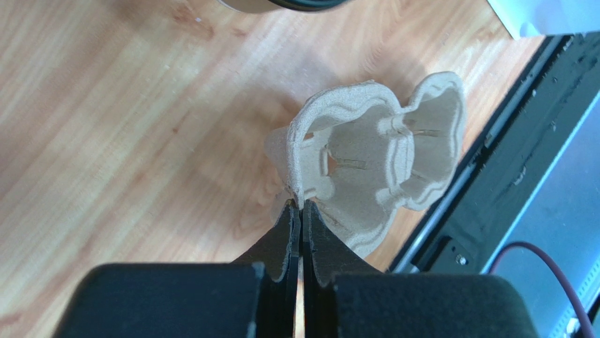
Tell me how far into the scene the spot at pixel (336, 130) sits, measured from the camera. Roughly is fine.

21 centimeters

Let me know the depth of the spot at pixel (436, 246). Roughly is fine.

35 centimeters

The spot at pixel (61, 93) and the spot at pixel (456, 94): which is further from the camera?

The spot at pixel (456, 94)

